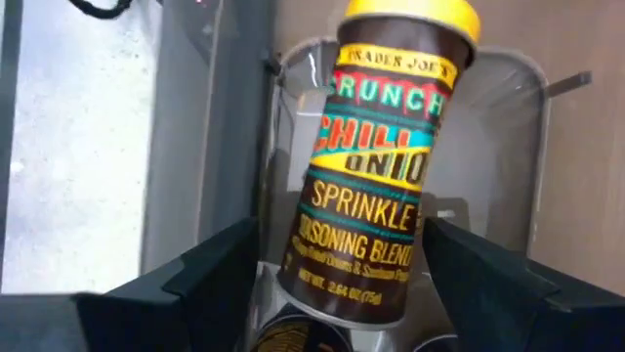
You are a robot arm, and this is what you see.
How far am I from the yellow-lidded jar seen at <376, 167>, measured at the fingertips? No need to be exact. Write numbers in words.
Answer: twenty-nine millimetres
